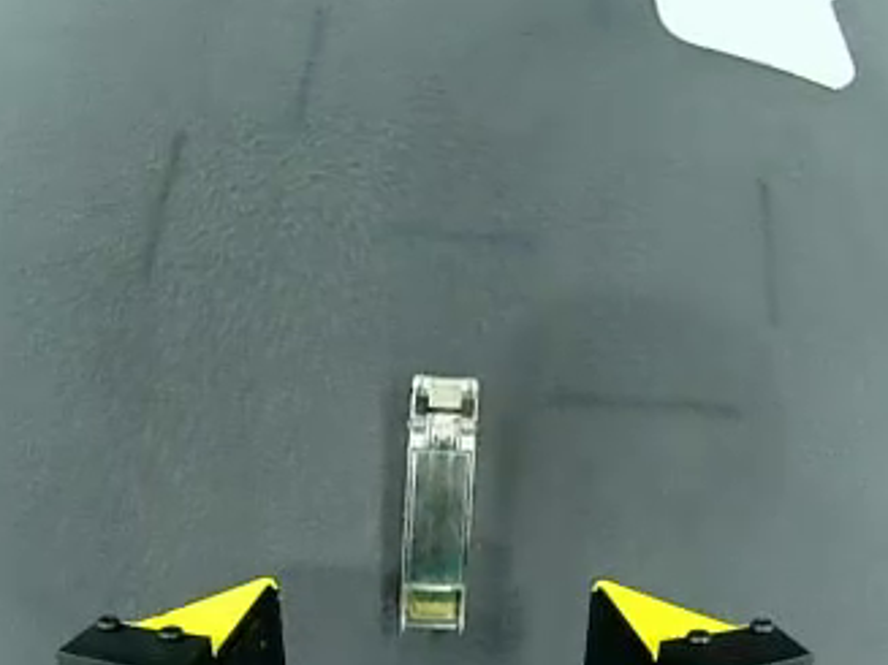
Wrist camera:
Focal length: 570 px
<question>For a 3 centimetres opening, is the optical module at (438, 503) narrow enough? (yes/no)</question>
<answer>yes</answer>
